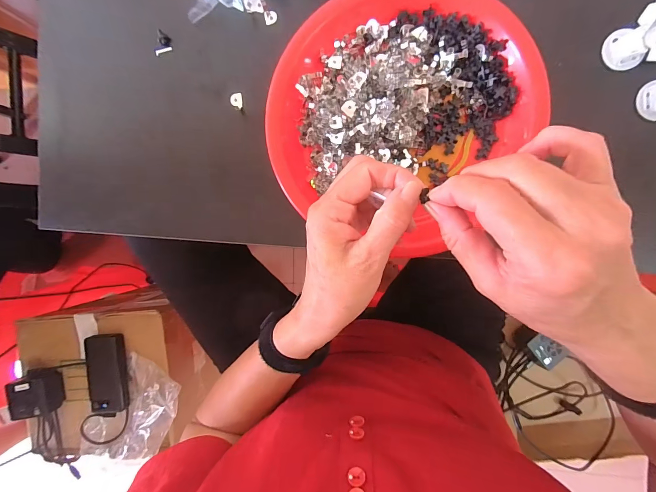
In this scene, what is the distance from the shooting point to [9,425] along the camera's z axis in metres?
0.971

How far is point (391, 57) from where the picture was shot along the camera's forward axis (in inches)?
10.64

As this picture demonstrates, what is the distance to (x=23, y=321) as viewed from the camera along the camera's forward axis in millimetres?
637

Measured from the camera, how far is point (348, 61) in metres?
0.278

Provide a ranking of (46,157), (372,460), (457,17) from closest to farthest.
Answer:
(372,460), (457,17), (46,157)

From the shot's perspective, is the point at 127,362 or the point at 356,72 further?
the point at 127,362

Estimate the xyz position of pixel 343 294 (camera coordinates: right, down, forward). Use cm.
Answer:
(1.0, 3.2, 20.1)

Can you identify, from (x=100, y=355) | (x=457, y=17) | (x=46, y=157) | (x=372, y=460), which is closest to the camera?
(x=372, y=460)

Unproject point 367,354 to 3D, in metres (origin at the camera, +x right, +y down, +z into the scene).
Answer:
(0.045, 0.125, 0.354)

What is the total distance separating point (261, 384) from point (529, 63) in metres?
0.356

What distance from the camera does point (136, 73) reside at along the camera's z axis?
31.6 cm

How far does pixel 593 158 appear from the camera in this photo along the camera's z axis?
0.153 metres

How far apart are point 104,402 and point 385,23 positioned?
2.577 ft

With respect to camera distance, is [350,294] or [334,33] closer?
[350,294]

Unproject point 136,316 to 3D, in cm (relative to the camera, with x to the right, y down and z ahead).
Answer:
(-38.9, 14.3, 62.6)

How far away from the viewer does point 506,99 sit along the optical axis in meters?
0.262

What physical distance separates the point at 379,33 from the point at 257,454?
0.372 m

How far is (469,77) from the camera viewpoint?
0.270 m

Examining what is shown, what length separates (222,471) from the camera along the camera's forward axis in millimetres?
237

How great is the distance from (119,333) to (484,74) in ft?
2.422

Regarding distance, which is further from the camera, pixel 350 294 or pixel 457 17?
pixel 457 17

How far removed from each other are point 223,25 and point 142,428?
698 millimetres

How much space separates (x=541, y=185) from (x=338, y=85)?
19.9 centimetres
